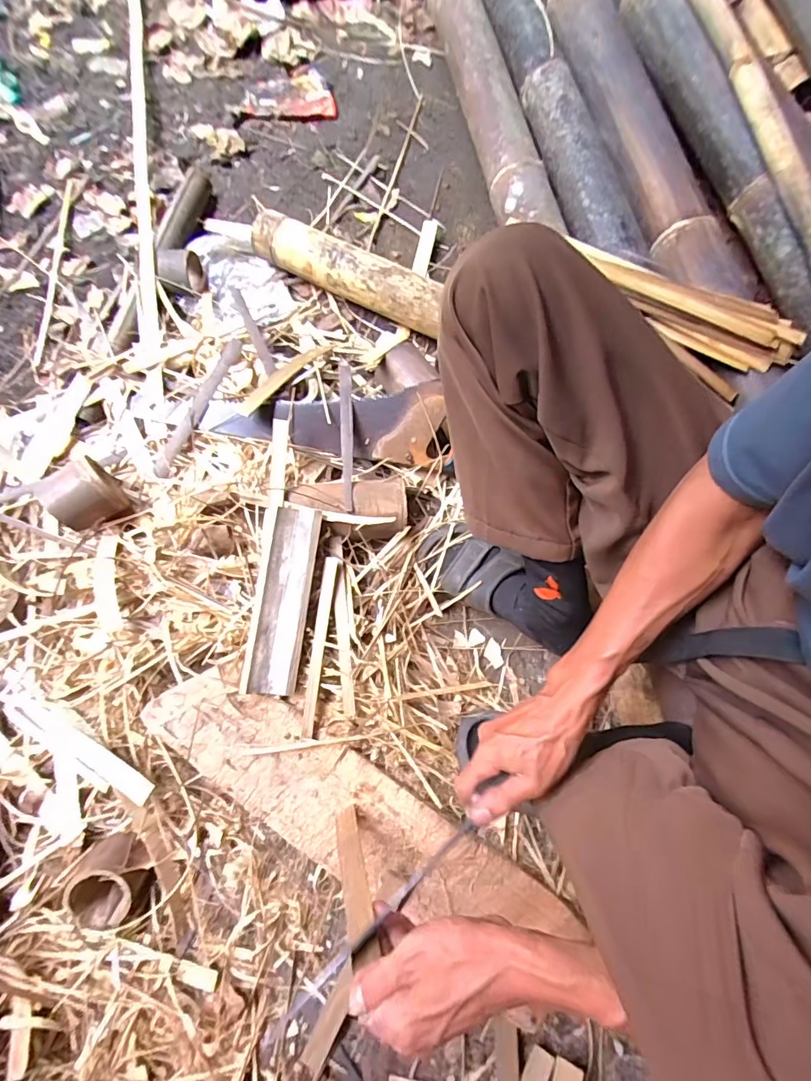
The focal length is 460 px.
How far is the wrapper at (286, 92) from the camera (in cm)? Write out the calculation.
Edges: (234, 111), (337, 109)
True size ≈ 21.1 cm
Size in pixels = √((337 - 234)² + (111 - 109)²) = 103 px
Distance = focal length × true size / size in pixels = 460 × 21.1 / 103 = 94.2 cm
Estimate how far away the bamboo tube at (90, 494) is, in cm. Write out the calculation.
Edges: (55, 519), (115, 478)
True size ≈ 9.9 cm
Size in pixels = √((115 - 55)² + (519 - 478)²) = 73 px
Distance = focal length × true size / size in pixels = 460 × 9.9 / 73 = 62.4 cm
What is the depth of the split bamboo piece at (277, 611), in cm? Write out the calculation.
Edges: (296, 507), (266, 695)
True size ≈ 23.9 cm
Size in pixels = √((296 - 266)² + (695 - 507)²) = 190 px
Distance = focal length × true size / size in pixels = 460 × 23.9 / 190 = 57.9 cm
